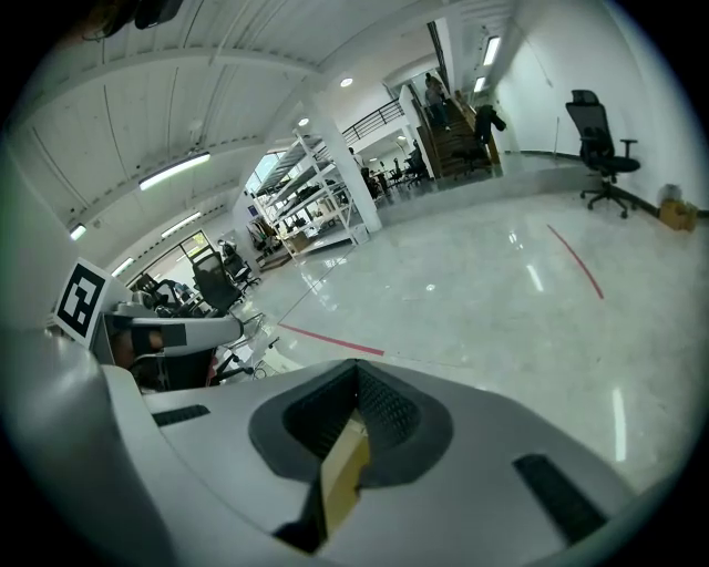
Let me know how far beyond pixel 238,169 pixel 232,214 sits along the viewing direction. In meters, please. Answer: Approximately 1.4 m
camera to pixel 214,292 distance pls
In meters, please. Answer: Approximately 1.4 m
Pixel 285,254 or pixel 455,183, farther from camera? Answer: Pixel 285,254
